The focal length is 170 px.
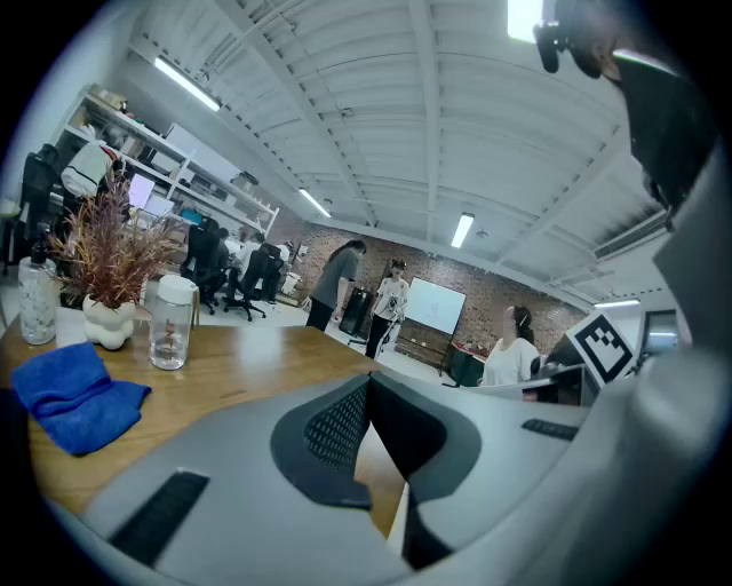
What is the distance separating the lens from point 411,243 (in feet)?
12.948

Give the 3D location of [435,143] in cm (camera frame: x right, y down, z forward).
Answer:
(74.2, -163.8, 147.5)

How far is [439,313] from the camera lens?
11.832ft

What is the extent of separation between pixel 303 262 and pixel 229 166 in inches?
111.30

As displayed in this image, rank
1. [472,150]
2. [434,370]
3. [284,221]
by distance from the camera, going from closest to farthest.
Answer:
[472,150] < [434,370] < [284,221]

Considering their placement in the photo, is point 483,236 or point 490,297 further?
point 490,297

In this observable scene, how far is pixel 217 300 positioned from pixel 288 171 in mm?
2857

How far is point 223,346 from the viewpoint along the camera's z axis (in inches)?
13.72

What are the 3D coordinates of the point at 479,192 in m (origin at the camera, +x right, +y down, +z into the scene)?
(1.623, -1.446, 2.037)

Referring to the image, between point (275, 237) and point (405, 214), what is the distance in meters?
3.121

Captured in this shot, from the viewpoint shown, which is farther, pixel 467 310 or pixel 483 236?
pixel 467 310

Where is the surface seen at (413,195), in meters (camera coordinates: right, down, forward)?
(0.789, -1.679, 2.690)

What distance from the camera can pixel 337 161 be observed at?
2.285m

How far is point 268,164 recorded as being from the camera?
2649mm

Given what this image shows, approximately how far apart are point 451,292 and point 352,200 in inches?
116.84

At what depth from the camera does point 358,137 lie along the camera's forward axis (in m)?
1.853

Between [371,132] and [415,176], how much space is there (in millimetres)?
917

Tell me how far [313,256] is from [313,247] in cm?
26.9

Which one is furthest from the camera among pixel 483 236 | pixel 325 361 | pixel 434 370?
pixel 434 370

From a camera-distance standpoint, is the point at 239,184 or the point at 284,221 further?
the point at 284,221

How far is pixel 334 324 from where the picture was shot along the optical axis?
3885 millimetres

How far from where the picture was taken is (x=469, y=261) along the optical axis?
3627mm

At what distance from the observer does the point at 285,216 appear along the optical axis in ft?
12.887
